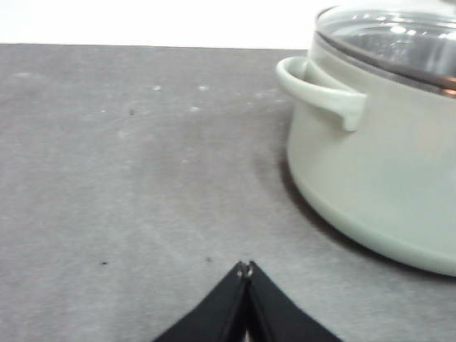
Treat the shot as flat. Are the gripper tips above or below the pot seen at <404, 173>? Below
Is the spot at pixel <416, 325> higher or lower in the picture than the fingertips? Lower
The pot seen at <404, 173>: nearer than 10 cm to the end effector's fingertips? Nope
